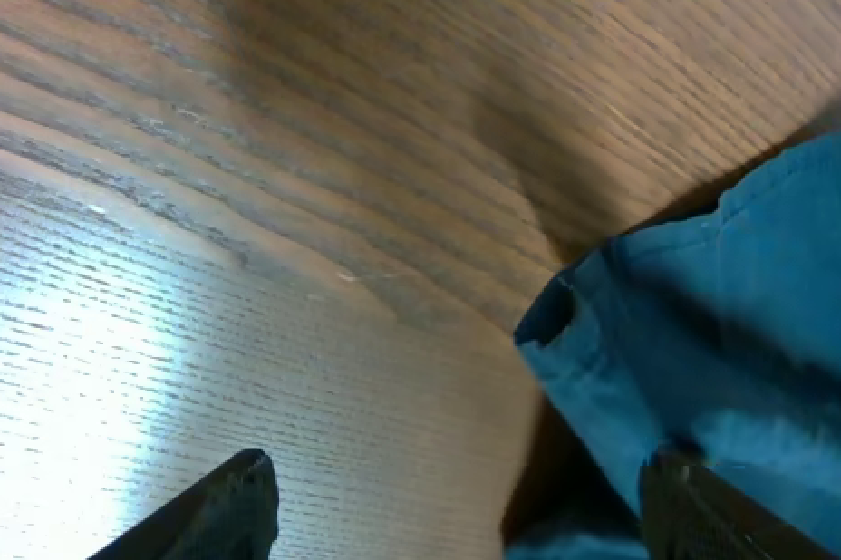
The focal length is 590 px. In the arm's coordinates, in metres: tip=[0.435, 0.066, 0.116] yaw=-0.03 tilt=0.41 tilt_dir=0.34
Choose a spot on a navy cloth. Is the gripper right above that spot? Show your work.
Navy cloth: at (734, 336)
Going straight down, the gripper lands at: (321, 263)
Error right in the picture ~ 0.182 m
Error up in the picture ~ -0.050 m
Picture right, in the arm's axes = (cos(yaw), sin(yaw)) = (cos(-0.03), sin(-0.03)) = (1.000, -0.030)
Picture up, in the arm's axes = (-sin(yaw), cos(yaw)) = (0.030, 1.000)
Move = error right * picture right + error up * picture up = 0.182 * (1.000, -0.030) + (-0.050) * (0.030, 1.000) = (0.180, -0.055) m
New position = tip + move = (0.435, 0.066) + (0.180, -0.055) = (0.615, 0.011) m
Length of the move = sqrt(0.180**2 + (-0.055)**2) = 0.188 m
Lined up (within 0.02 m)? 0.188 >= 0.02, so no
